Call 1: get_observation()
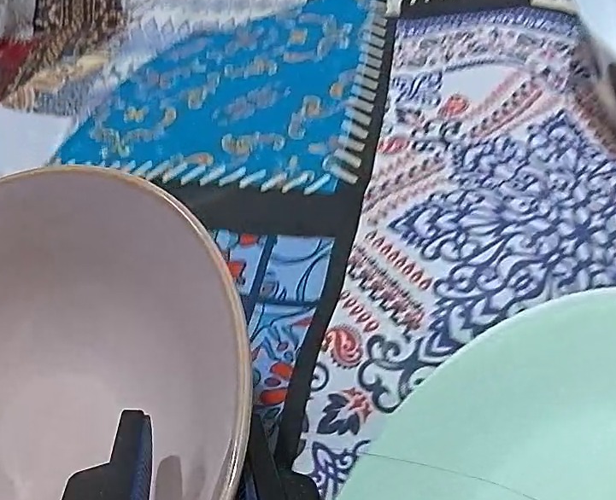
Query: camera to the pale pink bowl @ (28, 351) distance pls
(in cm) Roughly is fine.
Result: 16
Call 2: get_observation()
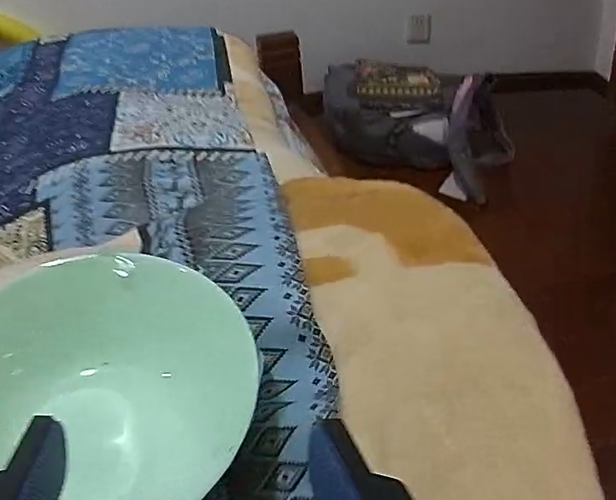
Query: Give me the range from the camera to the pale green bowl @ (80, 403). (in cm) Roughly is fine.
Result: 22
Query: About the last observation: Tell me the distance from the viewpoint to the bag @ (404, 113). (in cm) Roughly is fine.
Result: 128
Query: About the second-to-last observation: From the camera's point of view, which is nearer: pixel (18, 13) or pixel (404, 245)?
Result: pixel (404, 245)
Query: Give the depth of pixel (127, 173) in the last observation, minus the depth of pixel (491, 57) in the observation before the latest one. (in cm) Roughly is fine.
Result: 14
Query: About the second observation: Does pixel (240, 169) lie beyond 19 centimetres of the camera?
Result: Yes.
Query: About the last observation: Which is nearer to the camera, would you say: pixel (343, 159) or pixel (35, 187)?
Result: pixel (35, 187)
